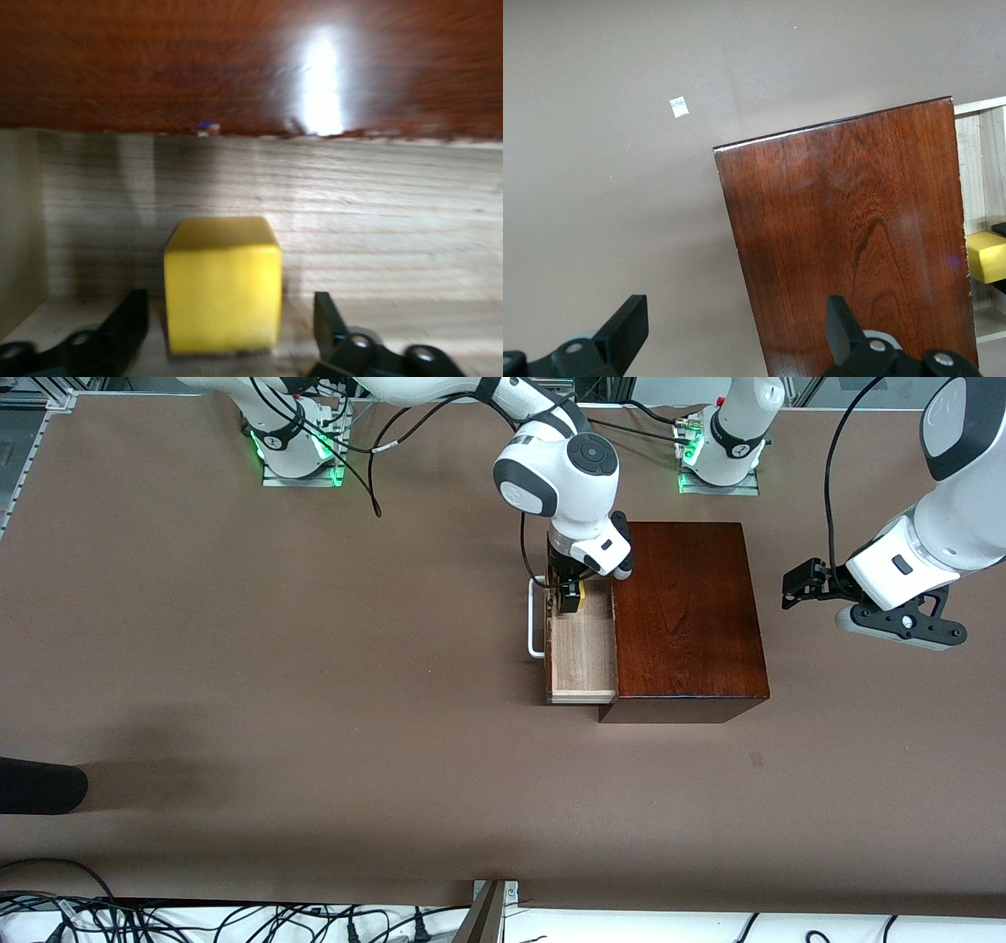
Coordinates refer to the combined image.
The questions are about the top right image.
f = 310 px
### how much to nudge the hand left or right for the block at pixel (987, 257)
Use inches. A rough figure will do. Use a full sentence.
Relative to the jaws, the side-to-side position of the block at pixel (987, 257) is 12 in to the right.

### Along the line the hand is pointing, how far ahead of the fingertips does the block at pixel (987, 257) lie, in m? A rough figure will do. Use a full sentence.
The approach-axis offset between the TCP and the block at pixel (987, 257) is 0.23 m.

